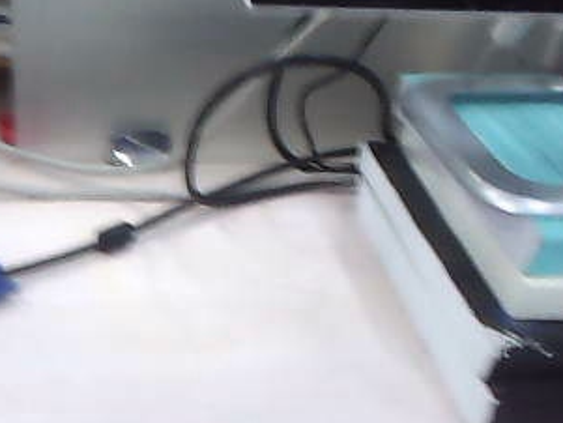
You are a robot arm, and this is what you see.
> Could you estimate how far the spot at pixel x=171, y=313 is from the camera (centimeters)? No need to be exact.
The spot at pixel x=171, y=313 appears at a camera distance of 46 cm.
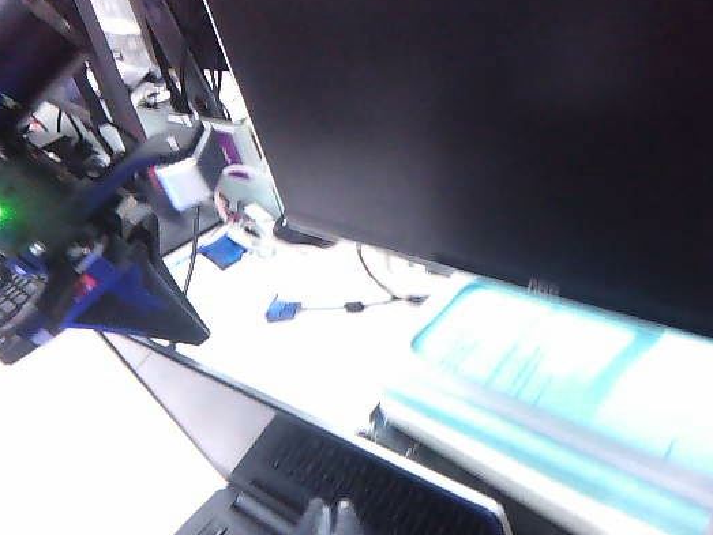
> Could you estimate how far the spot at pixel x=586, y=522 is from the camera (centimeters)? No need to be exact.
The spot at pixel x=586, y=522 appears at a camera distance of 39 cm.
